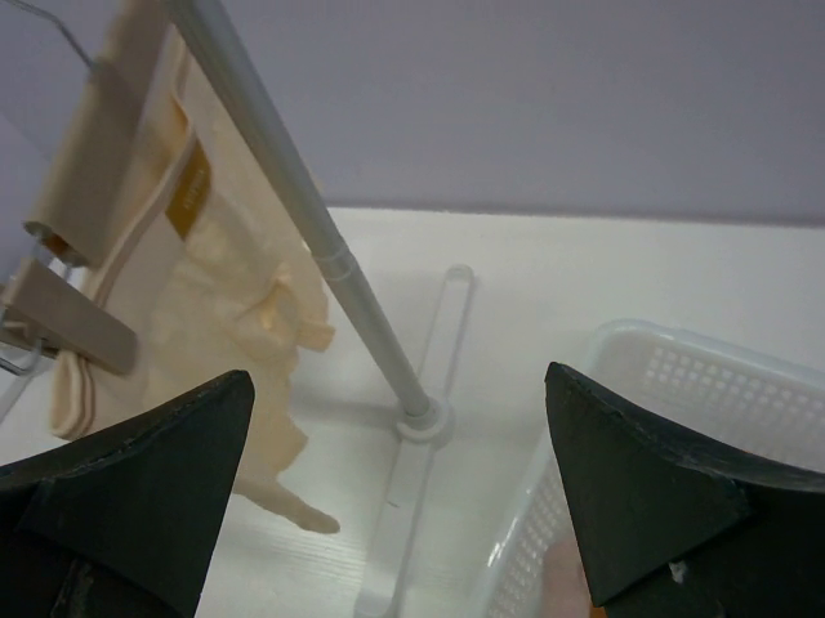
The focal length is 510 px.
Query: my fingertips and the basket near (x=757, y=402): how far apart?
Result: roughly 14.7 inches
